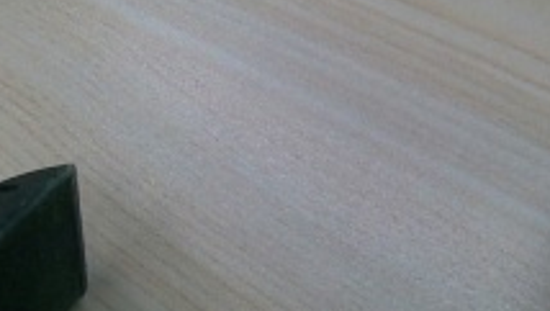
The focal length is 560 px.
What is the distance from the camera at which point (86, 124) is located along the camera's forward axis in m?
0.113

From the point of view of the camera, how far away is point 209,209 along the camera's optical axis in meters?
0.105

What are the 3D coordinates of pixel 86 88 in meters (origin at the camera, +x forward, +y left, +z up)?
(0.117, 0.039, 0.014)

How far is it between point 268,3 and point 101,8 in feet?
0.123

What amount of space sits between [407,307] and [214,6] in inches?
2.99

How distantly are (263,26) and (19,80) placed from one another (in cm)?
5.3

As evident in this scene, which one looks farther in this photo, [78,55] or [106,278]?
[78,55]

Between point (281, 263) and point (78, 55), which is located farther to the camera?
point (78, 55)

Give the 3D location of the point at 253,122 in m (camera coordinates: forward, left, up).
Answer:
(0.112, 0.004, 0.007)

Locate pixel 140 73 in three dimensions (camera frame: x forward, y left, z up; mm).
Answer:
(118, 28, 17)

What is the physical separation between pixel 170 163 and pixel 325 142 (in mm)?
30

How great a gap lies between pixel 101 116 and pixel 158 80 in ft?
0.045

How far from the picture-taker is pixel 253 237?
102mm

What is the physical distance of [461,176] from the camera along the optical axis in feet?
0.347

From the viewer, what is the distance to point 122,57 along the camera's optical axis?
12.0 cm

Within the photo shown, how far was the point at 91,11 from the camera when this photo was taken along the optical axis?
12.6cm

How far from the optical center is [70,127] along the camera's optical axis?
0.372 ft

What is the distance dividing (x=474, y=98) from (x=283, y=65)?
0.040 meters

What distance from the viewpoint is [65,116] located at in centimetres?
11.4

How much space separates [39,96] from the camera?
117 millimetres
